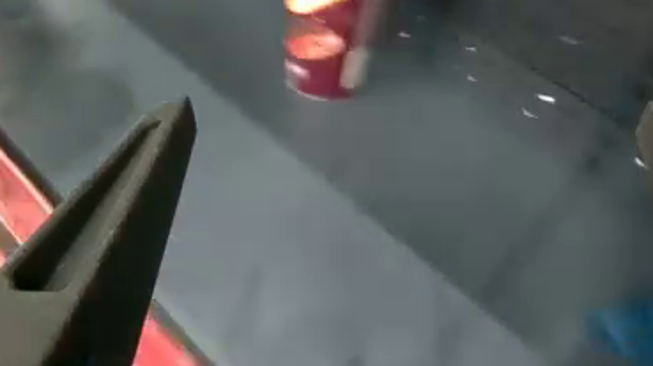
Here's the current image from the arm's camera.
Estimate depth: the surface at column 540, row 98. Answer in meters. Approximately 0.47 meters.
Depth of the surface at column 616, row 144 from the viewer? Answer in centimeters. Approximately 45 centimeters.
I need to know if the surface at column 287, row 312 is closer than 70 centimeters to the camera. Yes.
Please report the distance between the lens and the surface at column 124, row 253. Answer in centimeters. Approximately 9 centimeters.
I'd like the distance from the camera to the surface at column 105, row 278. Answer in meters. Approximately 0.09 meters.
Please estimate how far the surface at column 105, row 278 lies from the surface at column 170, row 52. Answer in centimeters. Approximately 39 centimeters.
